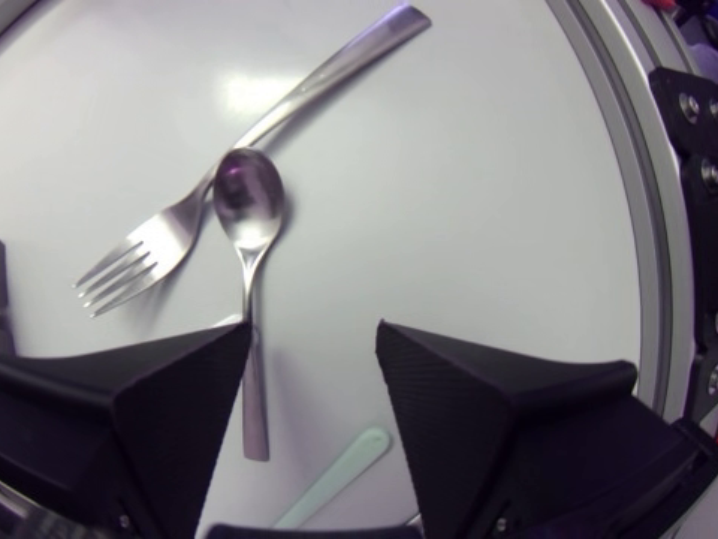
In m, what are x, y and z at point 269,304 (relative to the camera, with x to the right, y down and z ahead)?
(-0.034, 0.014, 0.128)

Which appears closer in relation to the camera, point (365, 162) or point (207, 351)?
point (207, 351)

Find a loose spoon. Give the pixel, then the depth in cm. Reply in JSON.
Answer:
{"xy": [249, 208], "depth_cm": 11.7}

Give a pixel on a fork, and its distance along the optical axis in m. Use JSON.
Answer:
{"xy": [141, 258], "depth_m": 0.127}

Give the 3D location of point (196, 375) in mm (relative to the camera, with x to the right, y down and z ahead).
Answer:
(-35, 24, 66)

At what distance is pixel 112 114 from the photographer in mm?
128

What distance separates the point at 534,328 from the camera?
12.8cm

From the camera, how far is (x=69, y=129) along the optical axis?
128 mm

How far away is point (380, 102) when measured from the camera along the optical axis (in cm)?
12.7

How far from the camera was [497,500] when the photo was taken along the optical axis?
43mm

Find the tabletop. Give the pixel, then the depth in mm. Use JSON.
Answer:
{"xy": [477, 178], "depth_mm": 127}

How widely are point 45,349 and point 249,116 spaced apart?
6.98 inches

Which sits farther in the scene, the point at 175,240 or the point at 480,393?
the point at 175,240

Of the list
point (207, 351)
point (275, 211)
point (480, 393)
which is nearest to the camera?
point (480, 393)

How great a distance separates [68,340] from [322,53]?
0.196 m

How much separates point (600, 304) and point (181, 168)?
19.9 centimetres

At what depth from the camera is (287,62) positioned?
4.99 inches

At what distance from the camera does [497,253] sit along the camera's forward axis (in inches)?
5.03

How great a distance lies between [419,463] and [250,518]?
116 mm

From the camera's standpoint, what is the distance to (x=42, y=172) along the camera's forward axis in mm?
128
